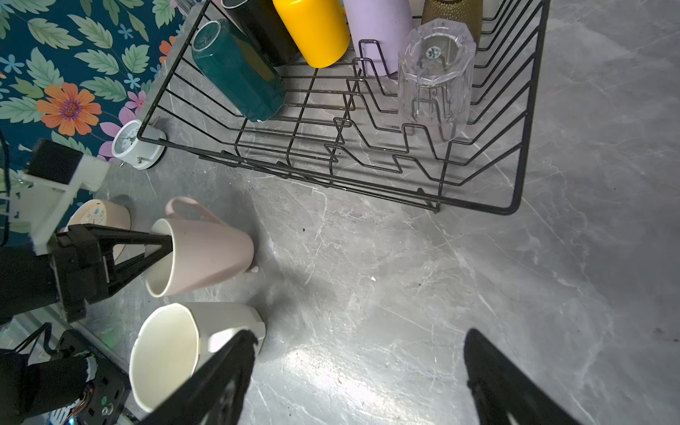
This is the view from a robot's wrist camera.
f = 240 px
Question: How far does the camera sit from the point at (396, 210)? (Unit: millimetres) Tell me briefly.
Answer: The distance between the lens and the point at (396, 210) is 305 millimetres.

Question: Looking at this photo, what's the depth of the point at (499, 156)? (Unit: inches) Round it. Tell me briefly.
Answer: The depth of the point at (499, 156) is 11 inches.

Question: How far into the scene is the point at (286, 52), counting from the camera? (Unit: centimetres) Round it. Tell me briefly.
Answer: In this image, the depth of the point at (286, 52) is roughly 39 centimetres.

